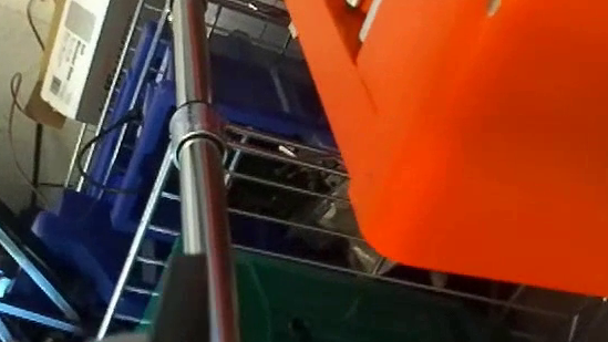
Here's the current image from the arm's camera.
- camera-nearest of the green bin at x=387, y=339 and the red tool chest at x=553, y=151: red tool chest
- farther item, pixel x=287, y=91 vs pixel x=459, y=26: pixel x=287, y=91
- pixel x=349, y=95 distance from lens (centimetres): 34.2
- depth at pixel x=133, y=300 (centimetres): 59.4
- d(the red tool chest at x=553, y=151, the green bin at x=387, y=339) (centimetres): 29.9
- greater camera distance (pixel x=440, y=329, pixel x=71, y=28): pixel x=71, y=28
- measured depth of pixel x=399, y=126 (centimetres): 28.4
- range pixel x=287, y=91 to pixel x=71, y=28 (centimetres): 54.0
